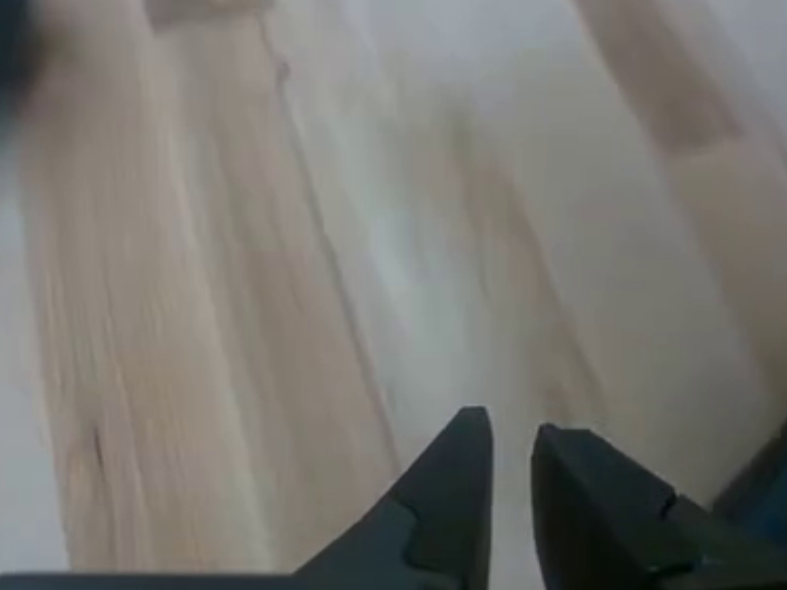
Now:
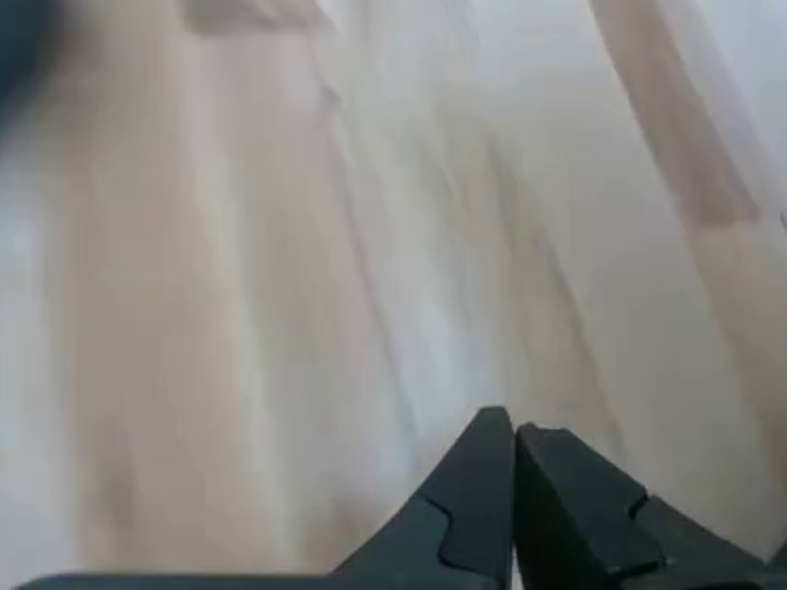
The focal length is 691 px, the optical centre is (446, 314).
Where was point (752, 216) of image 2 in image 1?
[737, 135]
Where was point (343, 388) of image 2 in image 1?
[304, 343]
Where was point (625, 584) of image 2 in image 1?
on the gripper
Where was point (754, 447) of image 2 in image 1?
[745, 373]
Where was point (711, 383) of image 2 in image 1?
[694, 311]
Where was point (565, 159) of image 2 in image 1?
[527, 102]
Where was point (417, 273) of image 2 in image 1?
[375, 229]
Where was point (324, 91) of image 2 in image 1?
[280, 67]
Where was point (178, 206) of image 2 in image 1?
[145, 189]
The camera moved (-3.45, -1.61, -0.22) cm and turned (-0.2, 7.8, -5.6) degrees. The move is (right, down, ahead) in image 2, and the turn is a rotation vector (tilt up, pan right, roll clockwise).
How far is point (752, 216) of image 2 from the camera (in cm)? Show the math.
Same point in image 1: (737, 135)
Lens distortion: small
With the camera's turn undone = (737, 135) rotated by (0.2, -7.8, 5.6) degrees = (647, 164)
Disparity in x = 647 − 752 = -105 px
Pixels from centre = 647 − 446 = 201 px
Depth = (focal length × move right − pixels from centre × move ahead) / disparity = (691 × (-3.45) − 201 × (-0.22)) / (-105) = (-2383.95 − (-44.22)) / (-105) = -2339.73 / (-105) = 22.3 cm
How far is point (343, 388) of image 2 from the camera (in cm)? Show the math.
Same point in image 1: (304, 343)
Lens distortion: small
With the camera's turn undone = (304, 343) rotated by (0.2, -7.8, 5.6) degrees = (201, 322)
Disparity in x = 201 − 343 = -142 px
Pixels from centre = 201 − 446 = -245 px
Depth = (focal length × move right − pixels from centre × move ahead) / disparity = (691 × (-3.45) − (-245) × (-0.22)) / (-142) = (-2383.95 − 53.9) / (-142) = -2437.85 / (-142) = 17.2 cm
